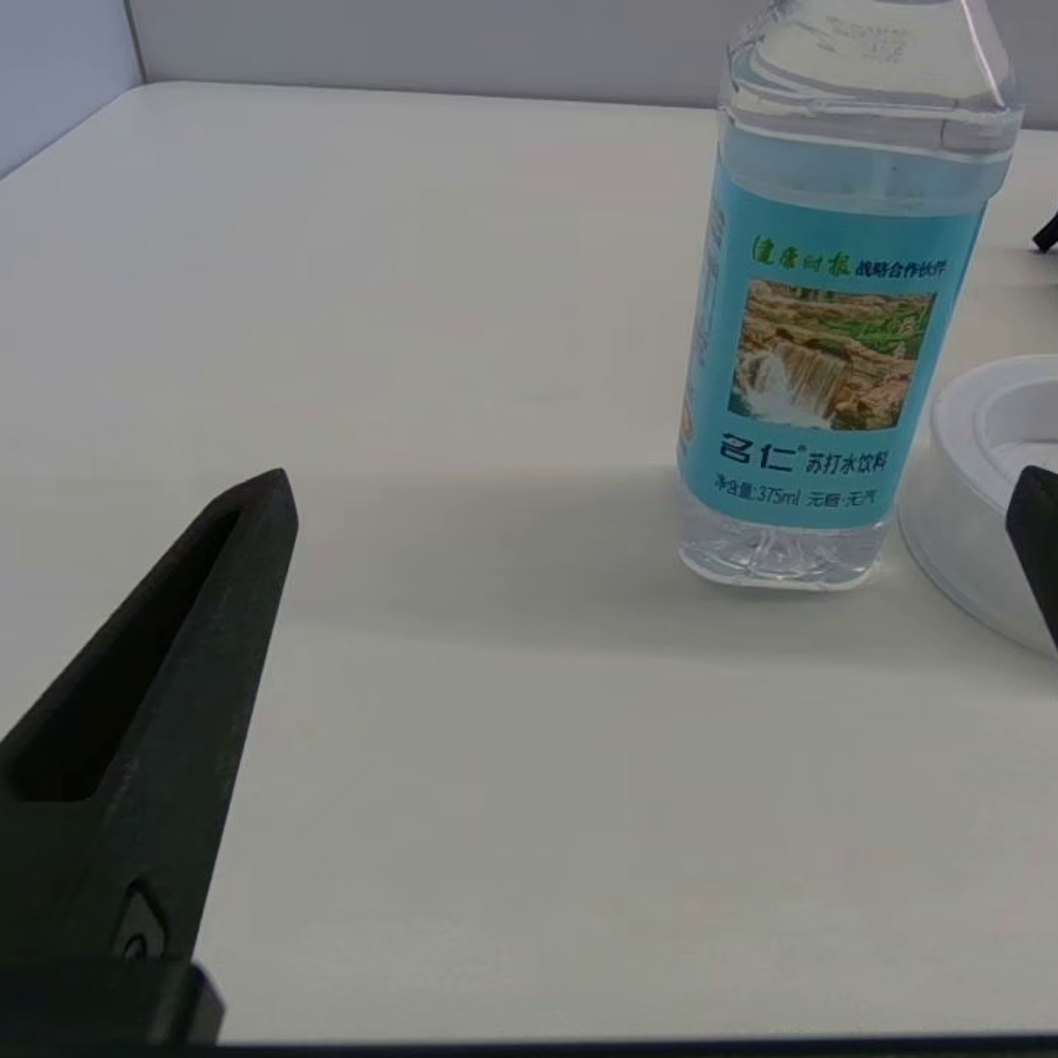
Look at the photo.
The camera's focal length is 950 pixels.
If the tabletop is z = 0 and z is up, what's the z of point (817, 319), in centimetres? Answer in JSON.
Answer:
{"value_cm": 8}
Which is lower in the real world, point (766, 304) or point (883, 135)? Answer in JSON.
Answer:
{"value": "point (766, 304)"}
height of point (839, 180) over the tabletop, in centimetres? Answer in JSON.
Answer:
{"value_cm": 11}
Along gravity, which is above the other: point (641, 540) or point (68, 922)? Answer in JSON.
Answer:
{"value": "point (68, 922)"}
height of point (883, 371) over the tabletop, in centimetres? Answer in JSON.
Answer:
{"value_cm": 7}
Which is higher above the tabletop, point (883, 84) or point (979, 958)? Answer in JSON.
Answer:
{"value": "point (883, 84)"}
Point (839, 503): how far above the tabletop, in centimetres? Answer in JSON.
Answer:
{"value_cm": 3}
